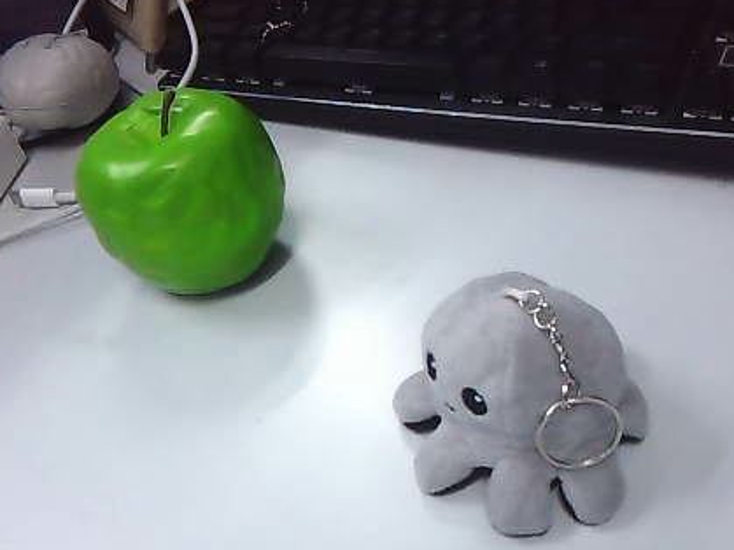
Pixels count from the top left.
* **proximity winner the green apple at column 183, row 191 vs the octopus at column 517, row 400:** the octopus
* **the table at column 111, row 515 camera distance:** 11 inches
